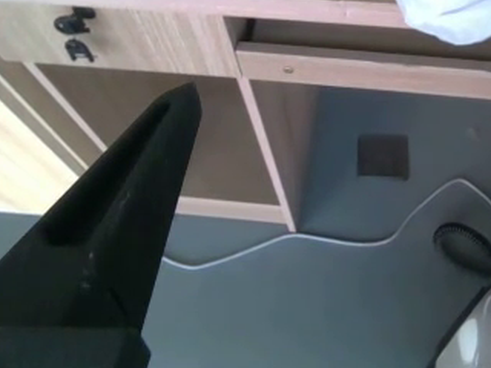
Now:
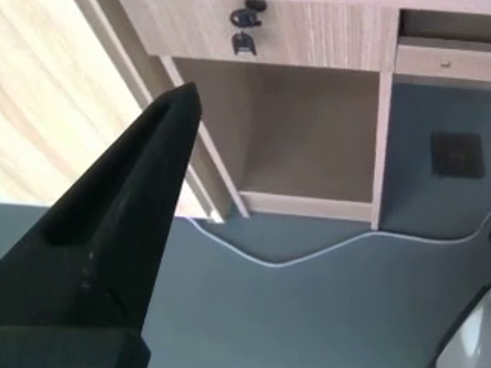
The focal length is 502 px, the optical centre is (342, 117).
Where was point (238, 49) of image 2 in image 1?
[75, 56]
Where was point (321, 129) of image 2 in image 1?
[238, 132]
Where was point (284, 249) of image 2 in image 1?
[200, 251]
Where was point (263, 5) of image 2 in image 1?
[91, 12]
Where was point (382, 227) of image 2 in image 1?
[301, 229]
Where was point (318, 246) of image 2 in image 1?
[234, 248]
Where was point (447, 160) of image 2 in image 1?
[373, 162]
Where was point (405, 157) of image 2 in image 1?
[329, 159]
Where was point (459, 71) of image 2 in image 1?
[303, 76]
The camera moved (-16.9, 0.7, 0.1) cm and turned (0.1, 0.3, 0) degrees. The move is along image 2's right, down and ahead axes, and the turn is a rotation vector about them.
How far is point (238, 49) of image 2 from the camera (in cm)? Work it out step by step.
In image 1: (75, 56)
Lens distortion: small
With the camera's turn undone = (75, 56) rotated by (-0.1, -0.3, 0) degrees = (72, 57)
Disparity in x = 72 - 238 = -166 px
Pixels from centre = 72 - 342 = -270 px
Depth = (focal length * move right - pixels from centre * move ahead) / disparity = (502 * (-16.9) - (-270) * 0.1) / (-166) = (-8483.8 - (-27)) / (-166) = -8456.8 / (-166) = 50.9 cm
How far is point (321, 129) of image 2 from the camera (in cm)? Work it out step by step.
In image 1: (238, 132)
Lens distortion: small
With the camera's turn undone = (238, 132) rotated by (-0.1, -0.3, 0) degrees = (235, 133)
Disparity in x = 235 - 321 = -86 px
Pixels from centre = 235 - 342 = -107 px
Depth = (focal length * move right - pixels from centre * move ahead) / disparity = (502 * (-16.9) - (-107) * 0.1) / (-86) = (-8483.8 - (-10.7)) / (-86) = -8473.1 / (-86) = 98.5 cm
